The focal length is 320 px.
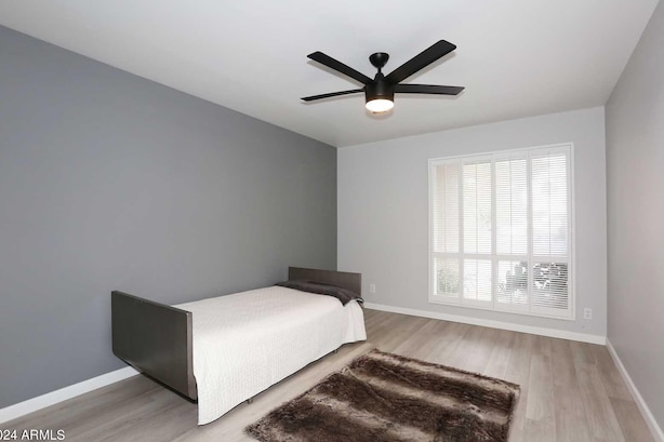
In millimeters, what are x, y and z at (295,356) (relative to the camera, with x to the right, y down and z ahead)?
(-307, 1145, 2683)

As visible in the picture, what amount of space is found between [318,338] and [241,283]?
1260 mm

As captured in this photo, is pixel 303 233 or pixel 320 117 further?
pixel 303 233

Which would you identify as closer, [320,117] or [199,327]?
[199,327]

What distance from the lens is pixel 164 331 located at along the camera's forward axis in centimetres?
210

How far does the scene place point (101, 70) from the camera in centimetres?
260

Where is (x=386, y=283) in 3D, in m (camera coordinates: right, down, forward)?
(0.83, 0.96, 4.85)

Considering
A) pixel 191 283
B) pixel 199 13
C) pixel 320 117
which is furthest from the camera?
pixel 320 117

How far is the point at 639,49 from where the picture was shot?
2250 mm

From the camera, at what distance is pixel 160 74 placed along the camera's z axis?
2805mm

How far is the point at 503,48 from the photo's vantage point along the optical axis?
2362 mm

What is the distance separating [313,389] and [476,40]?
285 cm

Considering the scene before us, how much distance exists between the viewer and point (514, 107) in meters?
3.54

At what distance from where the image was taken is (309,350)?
9.31 feet

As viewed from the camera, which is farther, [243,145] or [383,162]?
[383,162]

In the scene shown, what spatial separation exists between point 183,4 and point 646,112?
10.00 ft

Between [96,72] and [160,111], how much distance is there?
0.53 meters

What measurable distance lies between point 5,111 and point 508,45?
351 centimetres

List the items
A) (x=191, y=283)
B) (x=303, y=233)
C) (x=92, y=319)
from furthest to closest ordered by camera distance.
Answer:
(x=303, y=233)
(x=191, y=283)
(x=92, y=319)

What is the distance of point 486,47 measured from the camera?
7.70ft

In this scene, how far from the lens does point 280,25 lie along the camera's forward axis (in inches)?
83.3

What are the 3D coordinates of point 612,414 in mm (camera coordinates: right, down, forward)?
(1910, 1319, 2154)

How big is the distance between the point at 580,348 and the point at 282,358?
3120 millimetres
